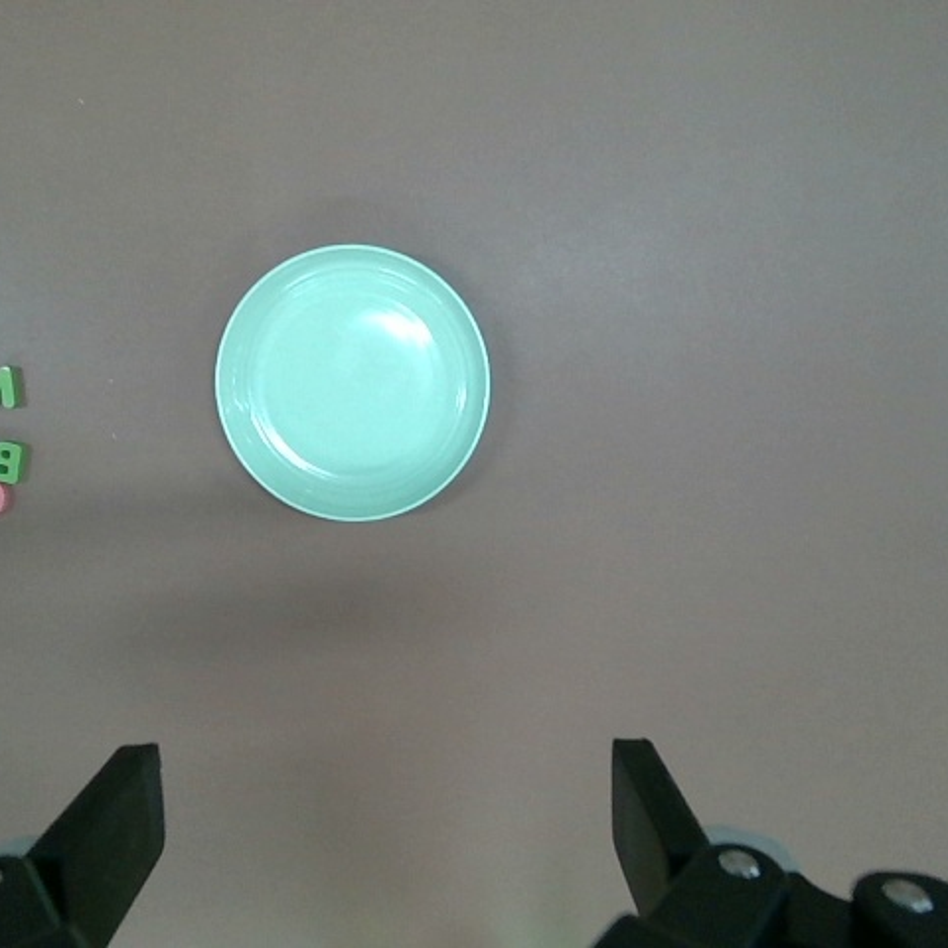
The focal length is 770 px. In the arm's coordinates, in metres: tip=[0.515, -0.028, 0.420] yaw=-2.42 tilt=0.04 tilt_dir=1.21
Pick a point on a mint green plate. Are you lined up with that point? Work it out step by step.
Mint green plate: pixel (350, 354)
Going straight down, the gripper lands at: (437, 484)
Error right in the image ~ -0.064 m
Error up in the image ~ 0.096 m
Image right, in the arm's axes = (cos(yaw), sin(yaw)) = (cos(-2.42), sin(-2.42)) = (-0.751, -0.661)
Image up, in the arm's axes = (-sin(yaw), cos(yaw)) = (0.661, -0.751)
Move = error right * image right + error up * image up = -0.064 * (-0.751, -0.661) + 0.096 * (0.661, -0.751) = (0.112, -0.030) m
Goal = tip + move = (0.515, -0.028) + (0.112, -0.030) = (0.627, -0.058) m
Distance to move = sqrt(0.112**2 + (-0.030)**2) = 0.116 m
Lined up (within 0.02 m)? 0.116 >= 0.02, so no
